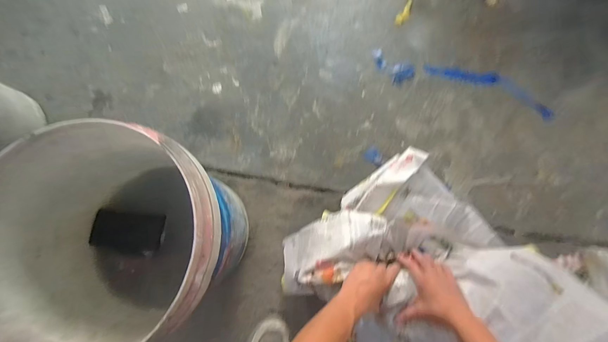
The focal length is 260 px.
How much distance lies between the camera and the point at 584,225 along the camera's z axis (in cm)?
65.1

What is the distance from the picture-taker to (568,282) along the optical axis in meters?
0.480

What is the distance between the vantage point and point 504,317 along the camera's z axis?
47.9 centimetres

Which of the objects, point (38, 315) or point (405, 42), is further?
point (405, 42)

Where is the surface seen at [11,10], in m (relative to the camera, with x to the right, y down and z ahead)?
(-0.861, -0.472, 0.780)

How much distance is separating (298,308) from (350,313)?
0.254m

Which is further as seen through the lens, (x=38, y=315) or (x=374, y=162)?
(x=374, y=162)

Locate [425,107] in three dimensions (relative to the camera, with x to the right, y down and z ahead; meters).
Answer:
(0.336, -0.174, 0.731)

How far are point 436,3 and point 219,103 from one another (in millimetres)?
720

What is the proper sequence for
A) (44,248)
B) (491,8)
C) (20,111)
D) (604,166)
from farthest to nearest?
(491,8) → (604,166) → (20,111) → (44,248)

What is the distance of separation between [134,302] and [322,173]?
46.9cm

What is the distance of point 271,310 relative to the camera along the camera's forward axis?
63.3 centimetres

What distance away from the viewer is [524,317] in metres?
0.485

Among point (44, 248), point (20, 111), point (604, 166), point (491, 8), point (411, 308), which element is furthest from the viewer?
point (491, 8)

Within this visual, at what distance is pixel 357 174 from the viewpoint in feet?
2.268

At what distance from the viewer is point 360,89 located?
74.1cm

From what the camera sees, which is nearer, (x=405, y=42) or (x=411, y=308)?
(x=411, y=308)

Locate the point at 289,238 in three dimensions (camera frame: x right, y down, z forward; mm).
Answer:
(-37, 170, 664)

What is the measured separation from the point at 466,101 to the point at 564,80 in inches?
11.52

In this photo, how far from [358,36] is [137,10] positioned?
65.6cm

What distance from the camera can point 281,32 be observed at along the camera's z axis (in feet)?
2.571

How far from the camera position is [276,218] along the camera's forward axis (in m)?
0.677

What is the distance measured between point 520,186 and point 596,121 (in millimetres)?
301
